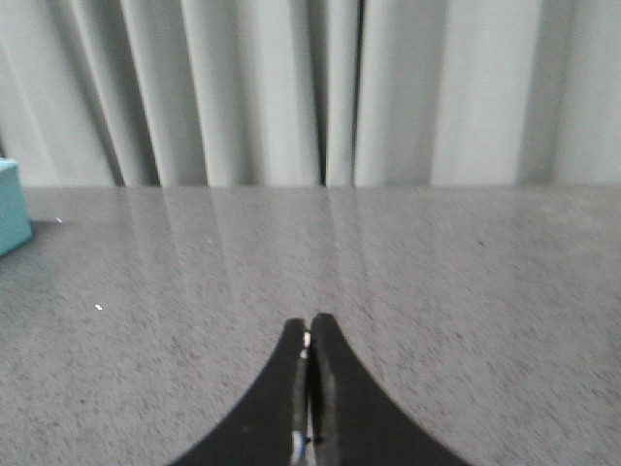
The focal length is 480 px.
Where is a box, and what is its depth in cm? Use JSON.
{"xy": [16, 232], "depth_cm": 60.7}
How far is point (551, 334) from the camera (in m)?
0.390
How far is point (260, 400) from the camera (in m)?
0.077
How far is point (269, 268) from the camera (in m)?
0.520
